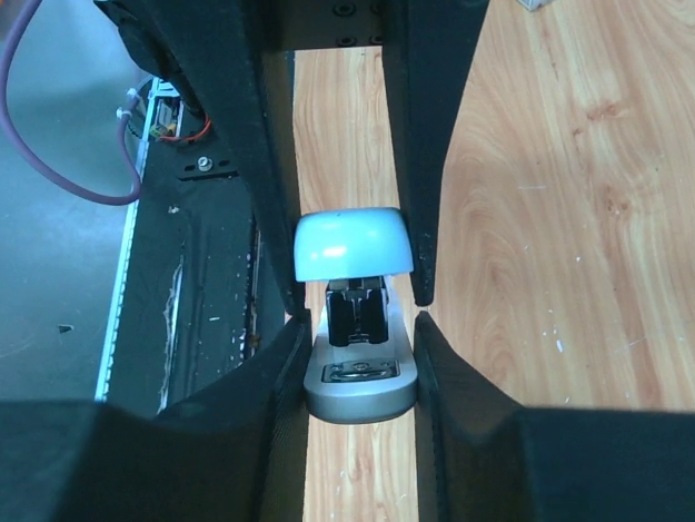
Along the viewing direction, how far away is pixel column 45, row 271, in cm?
47.4 cm from the camera.
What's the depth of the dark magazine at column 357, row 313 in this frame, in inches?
Depth: 4.5 in.
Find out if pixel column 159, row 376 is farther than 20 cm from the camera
Yes
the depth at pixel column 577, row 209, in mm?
I'd say 370 mm.
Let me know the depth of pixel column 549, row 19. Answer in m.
0.443 m or so.
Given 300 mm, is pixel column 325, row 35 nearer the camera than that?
Yes
